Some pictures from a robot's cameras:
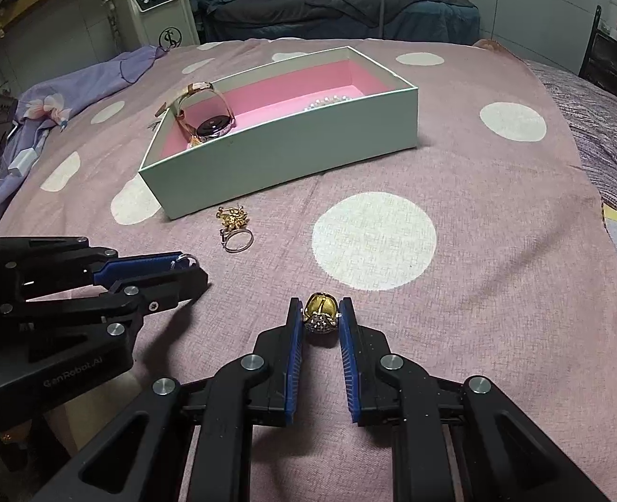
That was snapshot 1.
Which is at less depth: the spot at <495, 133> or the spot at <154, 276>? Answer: the spot at <154, 276>
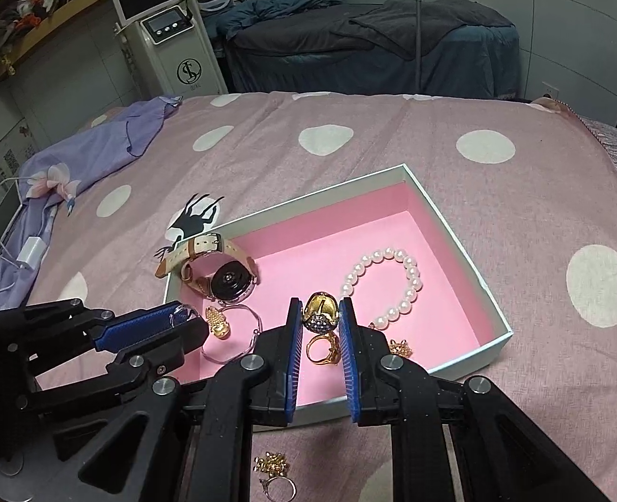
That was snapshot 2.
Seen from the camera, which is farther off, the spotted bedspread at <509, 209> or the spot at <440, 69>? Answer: the spot at <440, 69>
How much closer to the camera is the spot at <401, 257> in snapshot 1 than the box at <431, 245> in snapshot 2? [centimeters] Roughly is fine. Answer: 6 cm
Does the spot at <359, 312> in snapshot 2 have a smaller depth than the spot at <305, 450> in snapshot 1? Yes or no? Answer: no
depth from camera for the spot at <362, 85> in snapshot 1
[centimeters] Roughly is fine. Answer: 26 cm
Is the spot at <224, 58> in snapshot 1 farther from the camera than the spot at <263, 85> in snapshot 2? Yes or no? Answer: no
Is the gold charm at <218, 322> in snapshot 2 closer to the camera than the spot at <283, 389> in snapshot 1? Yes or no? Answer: no
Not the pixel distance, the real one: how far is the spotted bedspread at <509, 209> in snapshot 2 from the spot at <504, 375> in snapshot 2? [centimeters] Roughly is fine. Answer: 14 cm
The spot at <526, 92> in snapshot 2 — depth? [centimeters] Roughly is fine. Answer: 85 cm
